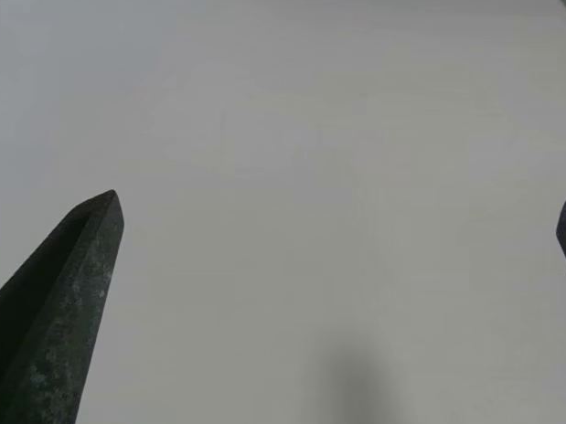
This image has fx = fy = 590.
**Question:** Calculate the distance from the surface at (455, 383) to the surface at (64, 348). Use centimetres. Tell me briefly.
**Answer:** About 13.7 cm apart.

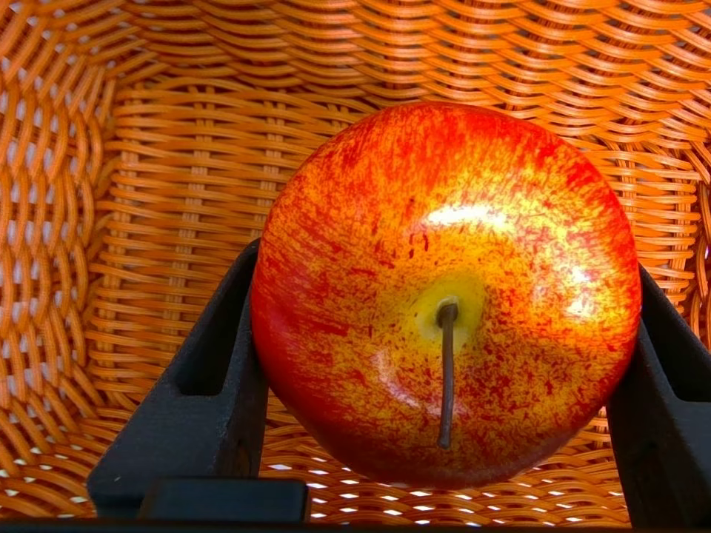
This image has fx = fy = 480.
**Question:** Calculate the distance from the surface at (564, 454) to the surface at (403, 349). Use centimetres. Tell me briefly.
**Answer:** About 13.0 cm apart.

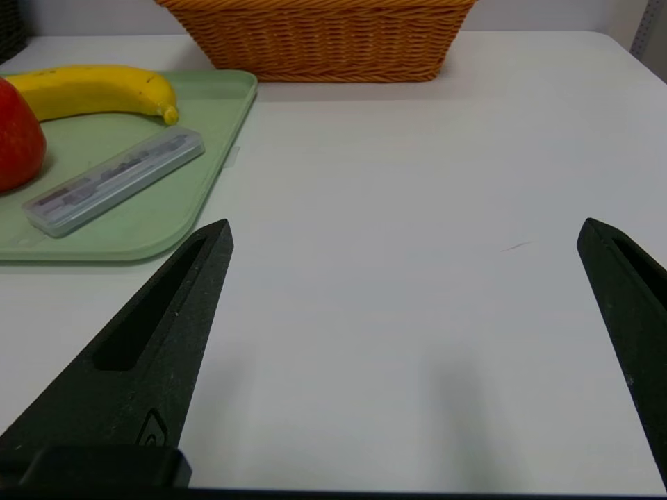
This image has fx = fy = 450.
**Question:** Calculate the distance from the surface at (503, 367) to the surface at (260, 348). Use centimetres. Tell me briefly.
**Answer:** About 11.4 cm apart.

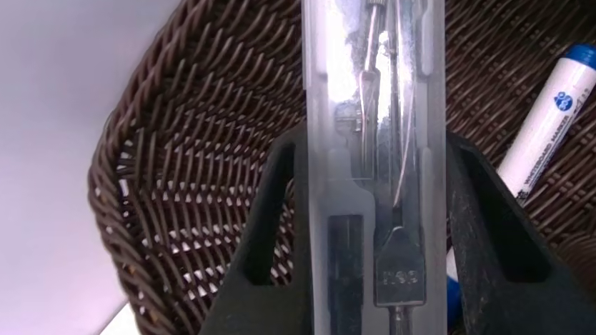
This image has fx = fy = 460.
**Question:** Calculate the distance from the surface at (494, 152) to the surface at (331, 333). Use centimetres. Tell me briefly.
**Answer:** About 11.5 cm apart.

